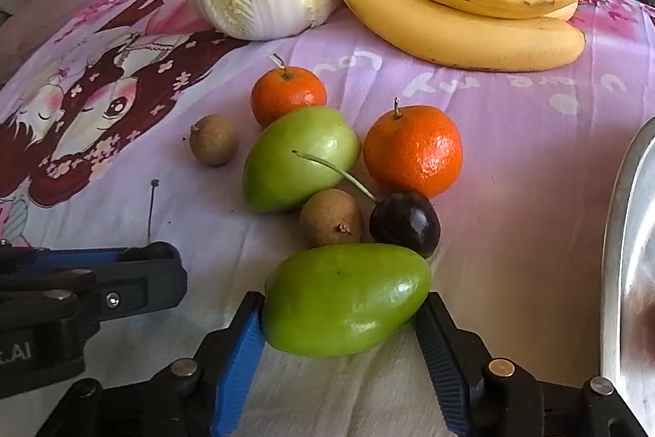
Query: As seen in the frame, should the green mango at (336, 300) be carried up or down to reach the tangerine at (413, 149)?
1: down
2: up
Result: 2
Query: Compared with 2.4 cm, is the green mango at (336, 300) wider?
1: Yes
2: No
Result: 1
